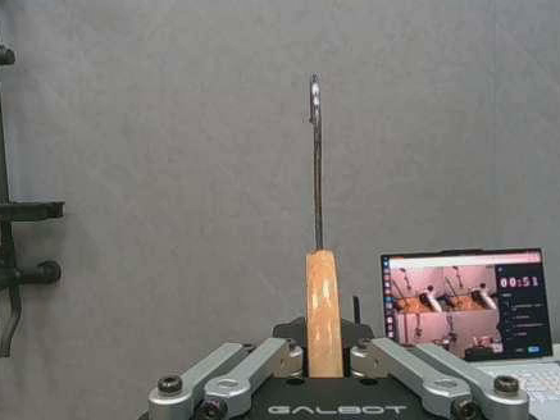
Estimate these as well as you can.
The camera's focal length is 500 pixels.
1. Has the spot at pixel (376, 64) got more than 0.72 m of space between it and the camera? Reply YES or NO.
YES.
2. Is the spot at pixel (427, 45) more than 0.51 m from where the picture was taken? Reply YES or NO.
YES.
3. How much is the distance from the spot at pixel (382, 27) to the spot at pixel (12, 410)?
1.38 m
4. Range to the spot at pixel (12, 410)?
Roughly 1.35 m from the viewpoint.
